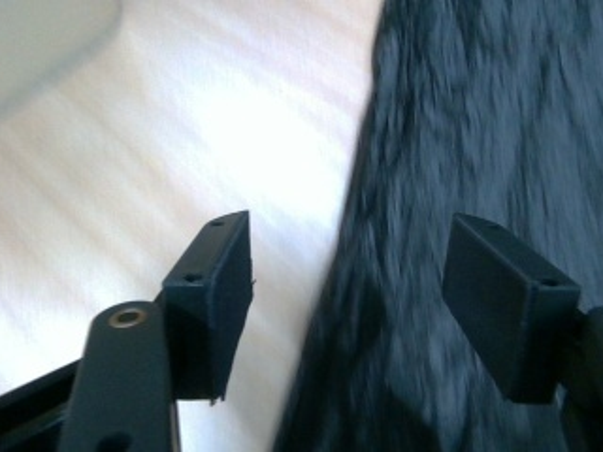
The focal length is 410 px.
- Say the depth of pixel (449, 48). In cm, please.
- ~17.6 centimeters
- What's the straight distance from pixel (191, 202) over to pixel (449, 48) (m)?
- ~0.128 meters
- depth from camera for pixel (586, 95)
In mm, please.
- ~169 millimeters
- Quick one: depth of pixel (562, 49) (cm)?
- ~17.8 centimeters
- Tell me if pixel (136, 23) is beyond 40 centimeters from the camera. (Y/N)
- N
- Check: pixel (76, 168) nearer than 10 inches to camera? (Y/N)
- Y
